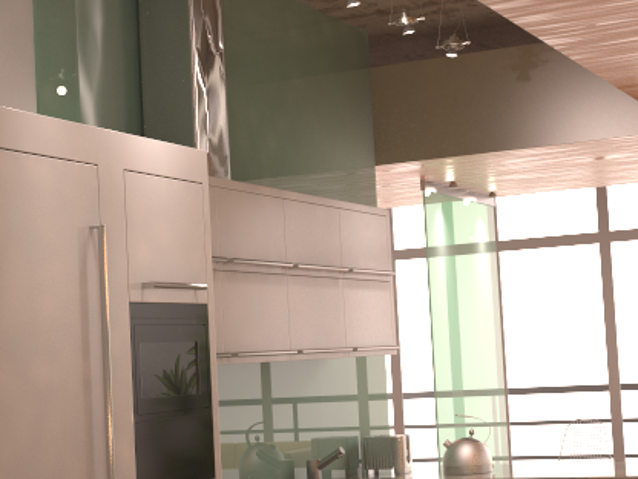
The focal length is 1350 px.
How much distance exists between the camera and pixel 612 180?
29.7 ft

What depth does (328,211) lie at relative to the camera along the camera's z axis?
6.33 metres

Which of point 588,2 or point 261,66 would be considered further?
point 261,66

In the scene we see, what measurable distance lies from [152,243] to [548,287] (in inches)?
310

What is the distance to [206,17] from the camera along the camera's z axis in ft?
18.6

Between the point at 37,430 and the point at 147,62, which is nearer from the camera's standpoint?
the point at 37,430

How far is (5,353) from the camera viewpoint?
3727 mm

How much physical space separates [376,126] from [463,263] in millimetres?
1632

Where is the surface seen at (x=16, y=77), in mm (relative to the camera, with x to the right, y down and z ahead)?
(-1103, -590, 5010)

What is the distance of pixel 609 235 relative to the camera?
11613 mm

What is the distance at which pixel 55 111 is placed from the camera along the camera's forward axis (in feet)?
17.0

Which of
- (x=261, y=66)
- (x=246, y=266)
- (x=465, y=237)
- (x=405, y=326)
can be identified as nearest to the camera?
(x=246, y=266)

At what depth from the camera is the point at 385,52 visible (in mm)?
8410

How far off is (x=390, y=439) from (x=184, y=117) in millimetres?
2429

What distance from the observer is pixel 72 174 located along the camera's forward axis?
407 cm

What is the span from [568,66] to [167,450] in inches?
150

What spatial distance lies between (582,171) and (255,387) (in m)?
3.11

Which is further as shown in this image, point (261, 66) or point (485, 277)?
point (485, 277)

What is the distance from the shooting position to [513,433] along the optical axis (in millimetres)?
11918

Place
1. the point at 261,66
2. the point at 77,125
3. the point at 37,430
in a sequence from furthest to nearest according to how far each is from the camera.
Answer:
1. the point at 261,66
2. the point at 77,125
3. the point at 37,430

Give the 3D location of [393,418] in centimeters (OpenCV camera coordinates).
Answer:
(69, 165, 1244)

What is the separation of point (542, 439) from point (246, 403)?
607 centimetres

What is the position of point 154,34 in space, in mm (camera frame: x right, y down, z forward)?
(-677, -844, 5631)
